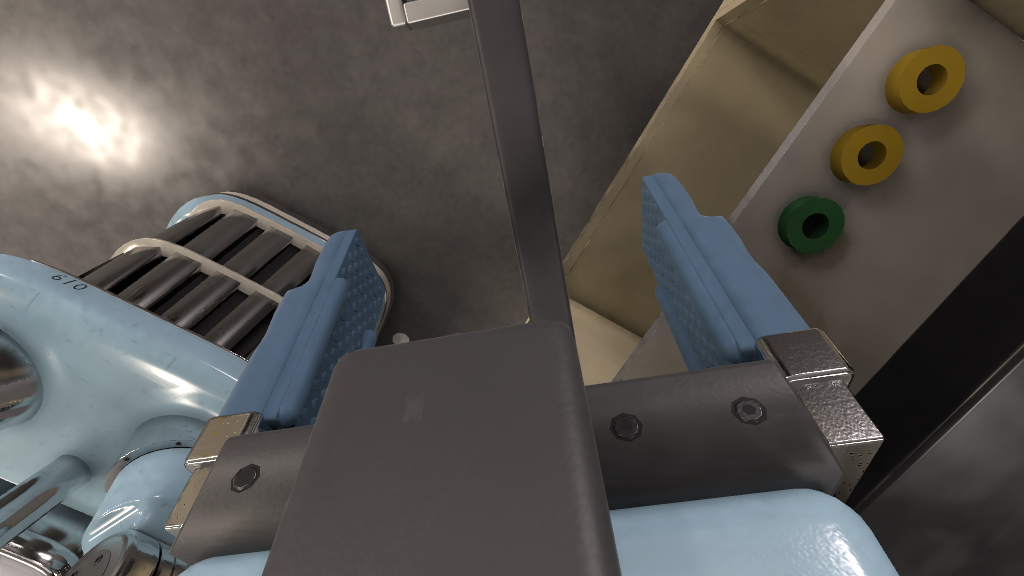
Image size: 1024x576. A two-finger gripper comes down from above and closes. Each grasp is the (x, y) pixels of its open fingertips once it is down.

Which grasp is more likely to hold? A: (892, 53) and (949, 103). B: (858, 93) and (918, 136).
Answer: A

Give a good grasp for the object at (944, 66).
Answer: [[913, 123], [924, 35]]

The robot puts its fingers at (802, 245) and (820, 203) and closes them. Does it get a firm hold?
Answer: No

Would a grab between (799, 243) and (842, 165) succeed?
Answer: No

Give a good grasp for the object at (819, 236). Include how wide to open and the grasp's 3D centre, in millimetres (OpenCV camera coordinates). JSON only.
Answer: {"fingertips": [[789, 257], [824, 187]], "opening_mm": 81, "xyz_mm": [324, -71, 496]}

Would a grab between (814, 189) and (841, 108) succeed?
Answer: No

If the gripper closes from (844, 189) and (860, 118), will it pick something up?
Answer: Yes

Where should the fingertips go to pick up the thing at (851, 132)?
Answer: [[850, 192], [871, 114]]

